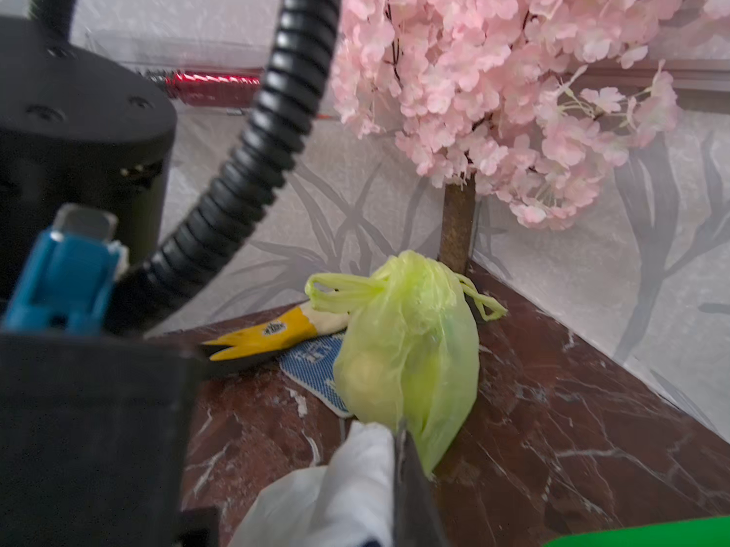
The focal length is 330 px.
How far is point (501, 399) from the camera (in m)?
0.459
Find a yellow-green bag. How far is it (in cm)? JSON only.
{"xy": [406, 364], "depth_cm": 36.2}
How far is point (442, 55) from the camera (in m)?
0.403
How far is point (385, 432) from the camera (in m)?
0.090
